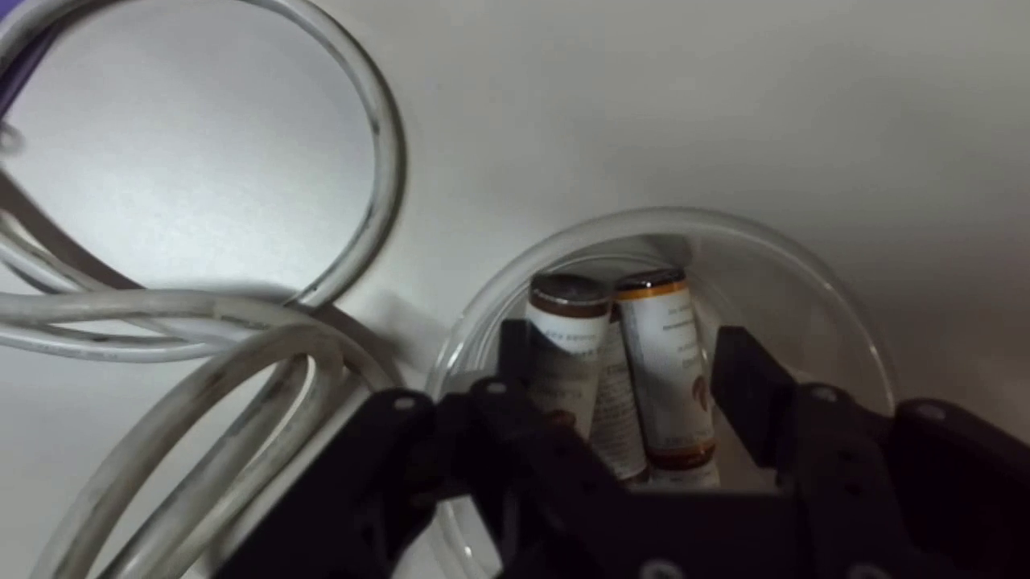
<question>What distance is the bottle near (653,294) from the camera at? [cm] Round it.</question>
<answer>18 centimeters.</answer>
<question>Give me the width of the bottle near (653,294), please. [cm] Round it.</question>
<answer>2 centimeters.</answer>
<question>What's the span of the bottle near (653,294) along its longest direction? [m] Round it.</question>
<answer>0.06 meters.</answer>
